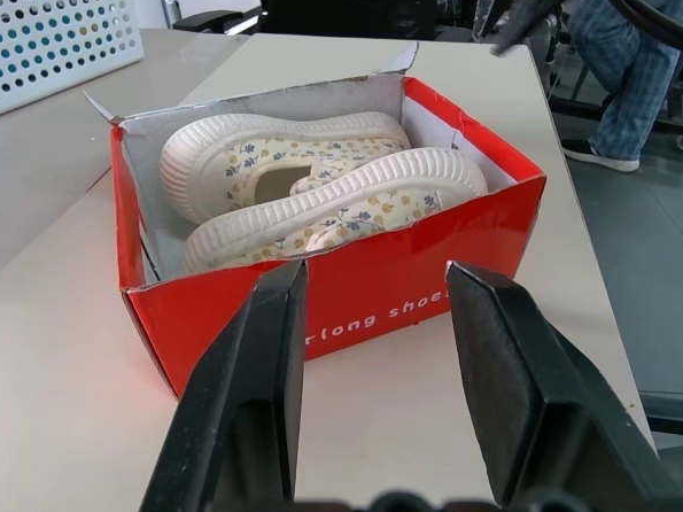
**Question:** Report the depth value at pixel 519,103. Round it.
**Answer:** 45 cm

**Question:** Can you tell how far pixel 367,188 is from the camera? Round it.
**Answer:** 21 cm

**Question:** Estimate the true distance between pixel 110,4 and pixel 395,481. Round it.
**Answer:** 54 cm

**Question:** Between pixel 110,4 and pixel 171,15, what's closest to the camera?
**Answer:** pixel 110,4

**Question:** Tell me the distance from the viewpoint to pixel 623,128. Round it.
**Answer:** 147 cm

